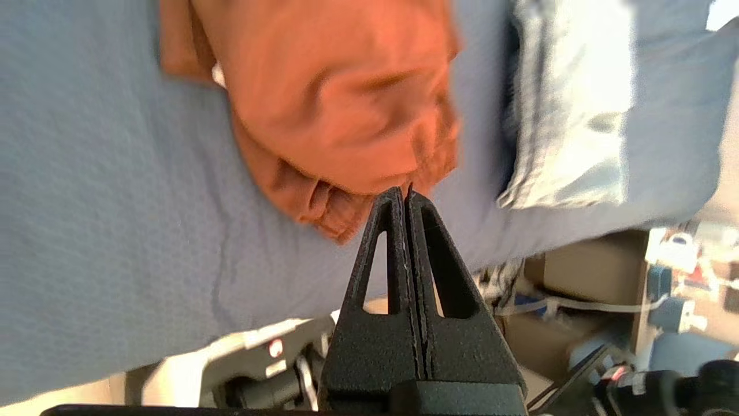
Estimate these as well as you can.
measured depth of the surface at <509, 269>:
1472 mm
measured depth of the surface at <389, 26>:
295 mm
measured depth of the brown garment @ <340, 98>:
272 mm
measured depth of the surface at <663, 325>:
1246 mm
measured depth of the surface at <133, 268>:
257 mm
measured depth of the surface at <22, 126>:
208 mm
